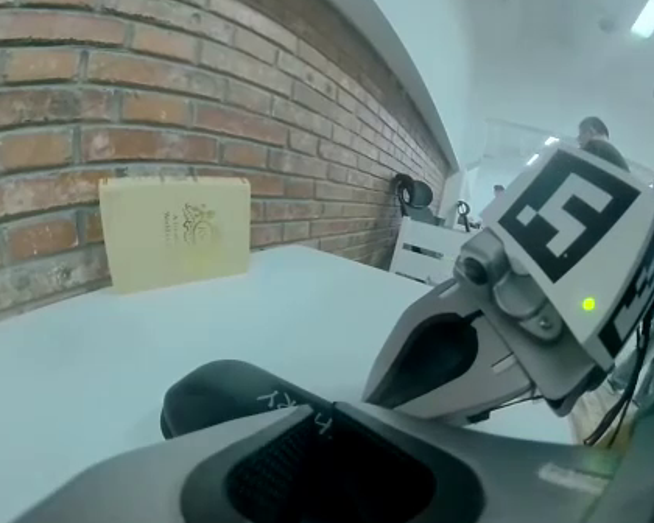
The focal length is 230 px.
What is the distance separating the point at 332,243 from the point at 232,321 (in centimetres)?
60.7

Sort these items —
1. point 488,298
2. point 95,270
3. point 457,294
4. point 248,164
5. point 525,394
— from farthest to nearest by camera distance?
point 248,164
point 95,270
point 457,294
point 488,298
point 525,394

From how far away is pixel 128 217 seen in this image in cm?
26.1

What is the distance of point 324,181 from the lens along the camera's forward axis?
71.2 cm

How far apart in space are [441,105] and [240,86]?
1193 mm

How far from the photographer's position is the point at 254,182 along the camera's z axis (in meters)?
0.503

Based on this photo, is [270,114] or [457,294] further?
[270,114]

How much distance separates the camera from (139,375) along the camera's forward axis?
0.161 m

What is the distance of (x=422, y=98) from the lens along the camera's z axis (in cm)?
99.9

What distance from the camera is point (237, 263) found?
1.305 feet

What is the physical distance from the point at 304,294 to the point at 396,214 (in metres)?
1.119

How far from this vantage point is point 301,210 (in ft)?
2.160

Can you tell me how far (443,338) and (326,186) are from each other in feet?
2.137

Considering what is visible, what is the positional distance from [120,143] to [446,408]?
478 millimetres

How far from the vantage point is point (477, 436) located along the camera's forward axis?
0.063 meters

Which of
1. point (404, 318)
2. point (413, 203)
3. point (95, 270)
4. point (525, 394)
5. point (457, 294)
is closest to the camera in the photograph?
point (525, 394)

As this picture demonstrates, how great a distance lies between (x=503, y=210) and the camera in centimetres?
11.2

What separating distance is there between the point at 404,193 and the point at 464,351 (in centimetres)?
115.5

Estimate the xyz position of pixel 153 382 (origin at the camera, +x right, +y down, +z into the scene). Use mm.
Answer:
(-154, 103, 160)

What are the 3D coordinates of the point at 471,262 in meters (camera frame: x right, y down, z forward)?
(0.080, -0.001, 0.121)

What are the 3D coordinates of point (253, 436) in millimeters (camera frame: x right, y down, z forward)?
(-27, 64, 70)

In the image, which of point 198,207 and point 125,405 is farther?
point 198,207

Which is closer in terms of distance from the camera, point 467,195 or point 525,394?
point 525,394
